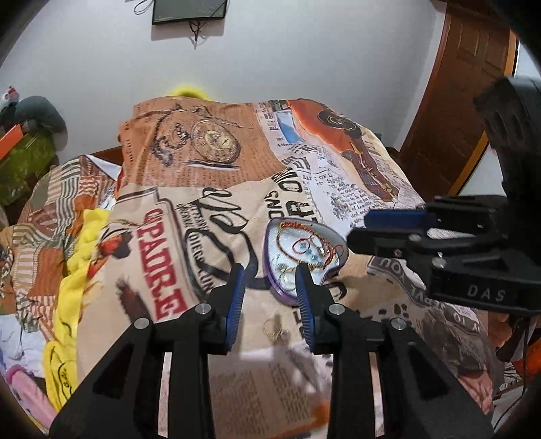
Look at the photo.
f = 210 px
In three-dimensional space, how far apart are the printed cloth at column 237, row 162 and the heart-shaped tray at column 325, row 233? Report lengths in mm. approx. 309 mm
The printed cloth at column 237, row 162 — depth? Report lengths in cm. approx. 47.3 cm
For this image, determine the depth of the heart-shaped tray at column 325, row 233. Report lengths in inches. approx. 9.6 in
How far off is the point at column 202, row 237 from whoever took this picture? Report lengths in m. approx. 0.239 m
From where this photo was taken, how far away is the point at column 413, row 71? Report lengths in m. approx. 1.236 m
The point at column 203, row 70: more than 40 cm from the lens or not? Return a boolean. true
